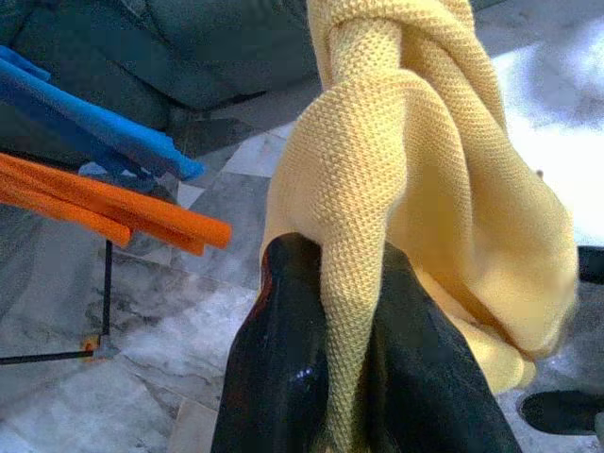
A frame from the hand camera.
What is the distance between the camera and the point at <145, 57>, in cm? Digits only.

91.1

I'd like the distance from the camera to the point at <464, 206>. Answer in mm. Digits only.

98

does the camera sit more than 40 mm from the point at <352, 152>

Yep

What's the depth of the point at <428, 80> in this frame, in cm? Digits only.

8.2

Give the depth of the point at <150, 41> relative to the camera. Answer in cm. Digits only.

86.6

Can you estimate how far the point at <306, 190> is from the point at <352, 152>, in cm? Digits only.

1.2

